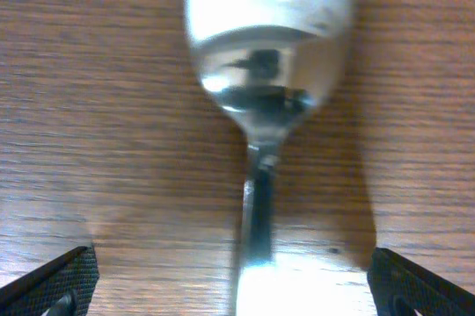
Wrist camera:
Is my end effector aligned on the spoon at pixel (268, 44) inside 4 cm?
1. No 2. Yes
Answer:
1
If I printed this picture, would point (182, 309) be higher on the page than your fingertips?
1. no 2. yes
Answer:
1
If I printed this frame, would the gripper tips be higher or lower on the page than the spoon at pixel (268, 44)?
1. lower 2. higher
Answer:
1
